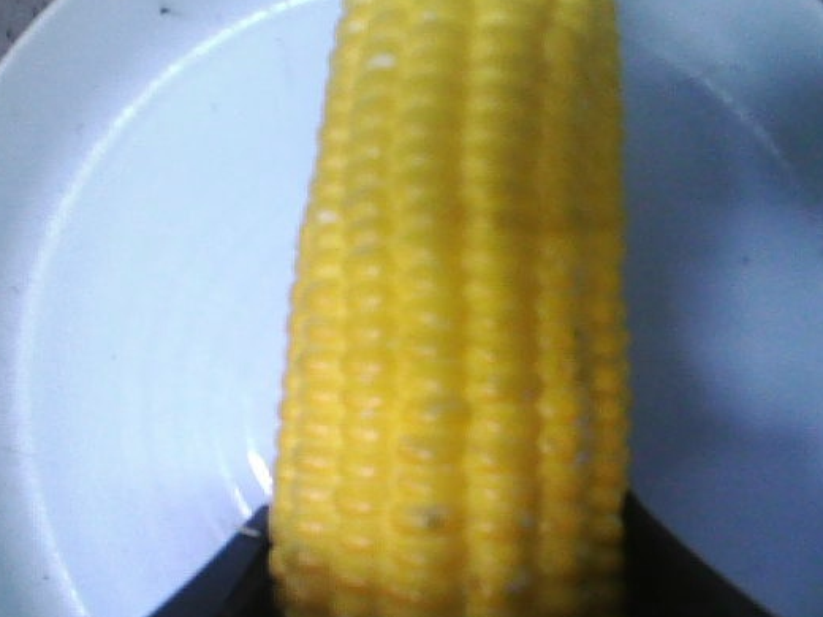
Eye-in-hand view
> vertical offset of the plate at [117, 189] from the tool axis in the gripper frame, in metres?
Move the gripper 0.045 metres up.
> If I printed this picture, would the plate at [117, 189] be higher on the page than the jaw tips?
Yes.
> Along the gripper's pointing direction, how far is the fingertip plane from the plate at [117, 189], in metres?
0.057 metres forward.
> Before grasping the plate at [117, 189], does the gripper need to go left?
Yes.
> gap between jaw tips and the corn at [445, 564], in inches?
1.3 inches in a straight line.
